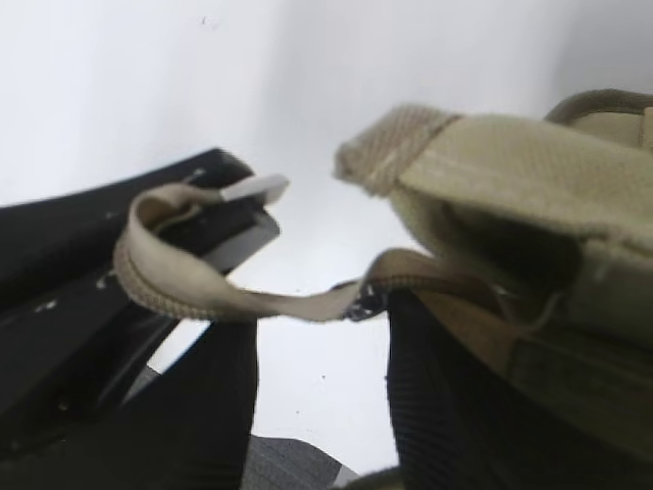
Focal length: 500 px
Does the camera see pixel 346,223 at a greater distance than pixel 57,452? yes
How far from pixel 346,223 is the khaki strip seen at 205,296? My estimate is 8.1 inches.
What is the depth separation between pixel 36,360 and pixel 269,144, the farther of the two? 8.3 inches behind.
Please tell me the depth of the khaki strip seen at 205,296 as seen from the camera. Maybe 4.0 inches.
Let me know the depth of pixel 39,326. About 4.1 inches from the camera.
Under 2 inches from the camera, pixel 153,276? no
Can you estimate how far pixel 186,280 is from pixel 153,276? Roughly 0.3 inches.
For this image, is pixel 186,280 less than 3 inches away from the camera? no
